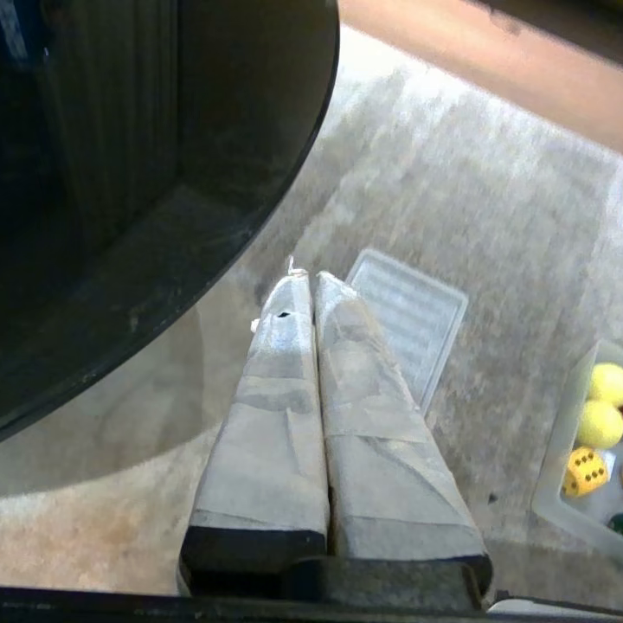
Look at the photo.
How wide must the gripper open to fit around the yellow die? Report lengths in cm. Format: JSON Answer: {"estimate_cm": 5.4}
Tell me the distance from the viewpoint to the yellow die. Report lengths in cm. Format: JSON Answer: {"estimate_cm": 71.5}
